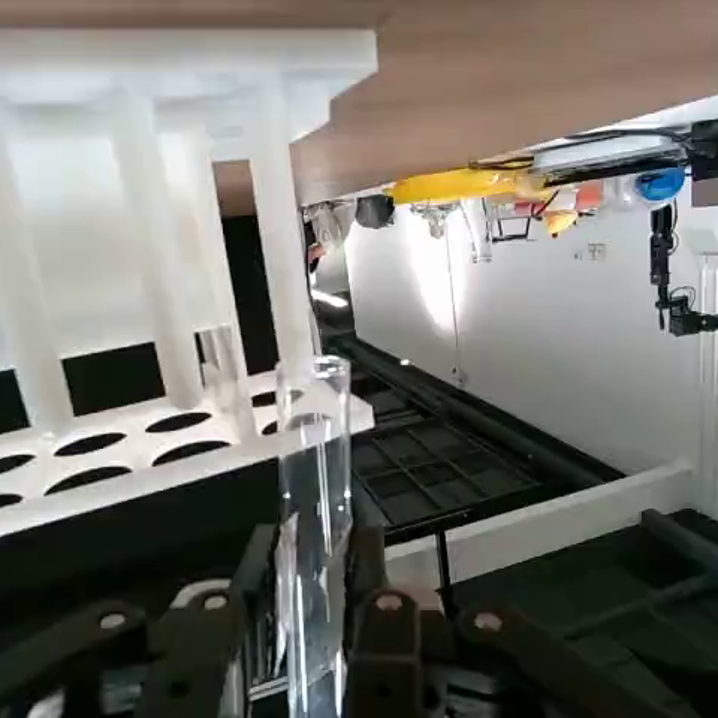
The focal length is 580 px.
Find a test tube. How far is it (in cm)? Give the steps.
Location: (313, 395)
Edge pixels: (280, 536), (347, 537)
Size in the image = √((347 - 280)² + (537 - 536)²) = 67 px
True size ≈ 1.6 cm
Depth = focal length × true size / size in the image = 580 × 1.6 / 67 = 13.9 cm
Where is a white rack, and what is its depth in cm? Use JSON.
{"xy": [47, 228], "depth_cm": 15.6}
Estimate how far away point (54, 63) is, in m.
0.099
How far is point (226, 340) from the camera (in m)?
0.173
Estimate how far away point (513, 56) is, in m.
0.160
